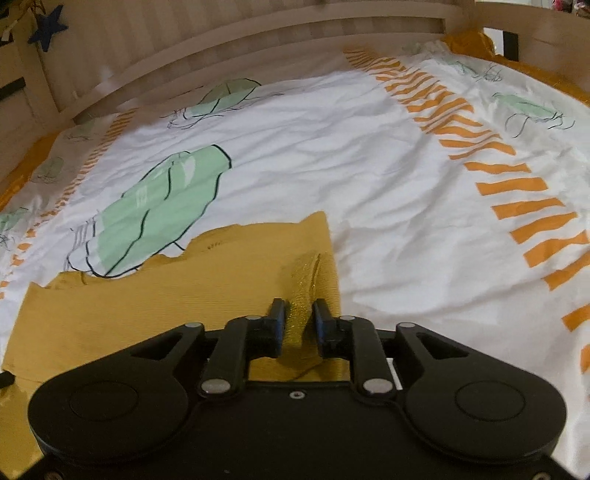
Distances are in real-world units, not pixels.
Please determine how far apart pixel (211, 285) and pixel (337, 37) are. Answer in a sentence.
The vector from pixel (211, 285) to pixel (337, 37) has a length of 94.0 cm.
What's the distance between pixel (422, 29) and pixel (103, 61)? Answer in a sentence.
In the real scene, pixel (422, 29) and pixel (103, 61) are separated by 124.7 cm, point to point.
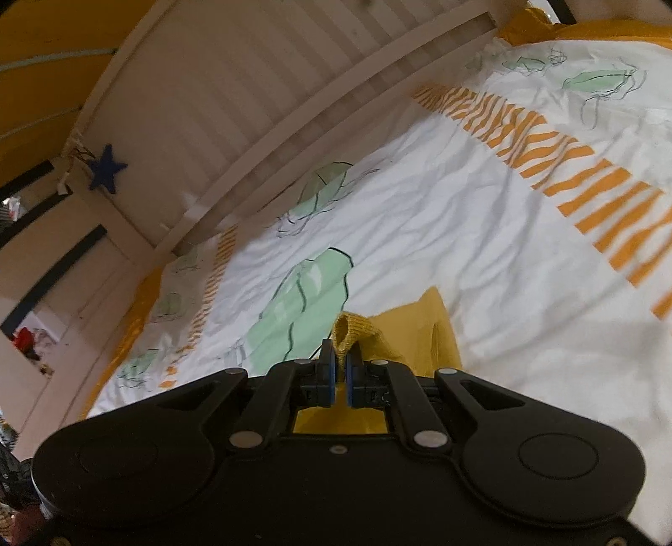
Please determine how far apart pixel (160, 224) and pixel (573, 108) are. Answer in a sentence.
The vector from pixel (160, 224) to pixel (573, 108) has a length of 145.3 cm.
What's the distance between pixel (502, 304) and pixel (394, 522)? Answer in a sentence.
In the real scene, pixel (502, 304) and pixel (394, 522) are separated by 21.3 cm, point to point.
